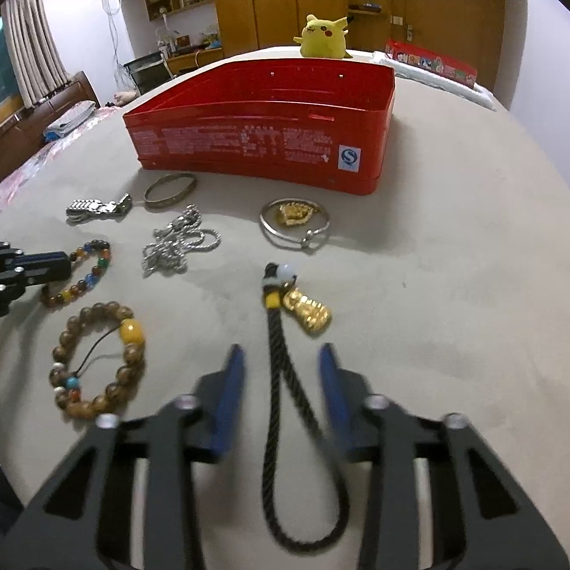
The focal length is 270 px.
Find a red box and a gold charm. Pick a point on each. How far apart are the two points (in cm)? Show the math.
Red box: at (304, 121), depth ≈ 15.5 cm
Gold charm: at (314, 315), depth ≈ 13.3 cm
Gap in the image plane ≈ 12.5 cm
Depth gap = 15.5 − 13.3 = 2.2 cm
Straight-line distance = √(gap in the image plane² + depth gap²) = √(12.5² + 2.2²) = 12.7 cm
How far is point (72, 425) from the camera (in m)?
0.10
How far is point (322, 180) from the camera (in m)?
0.19
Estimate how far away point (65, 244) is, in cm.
19.0
